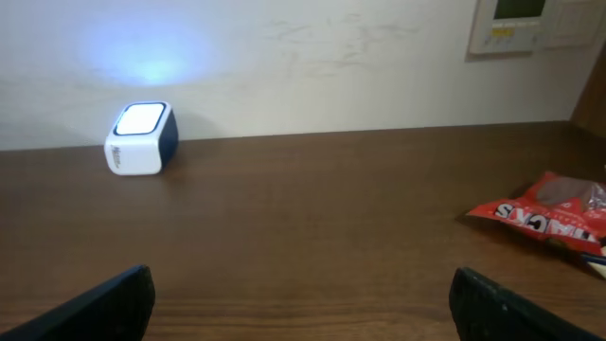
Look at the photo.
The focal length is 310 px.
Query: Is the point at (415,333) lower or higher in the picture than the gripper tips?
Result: lower
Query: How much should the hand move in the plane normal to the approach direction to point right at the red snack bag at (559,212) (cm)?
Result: right: 26, then down: 10
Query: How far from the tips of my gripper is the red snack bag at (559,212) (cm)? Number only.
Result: 34
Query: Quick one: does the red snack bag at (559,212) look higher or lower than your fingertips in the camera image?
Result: higher
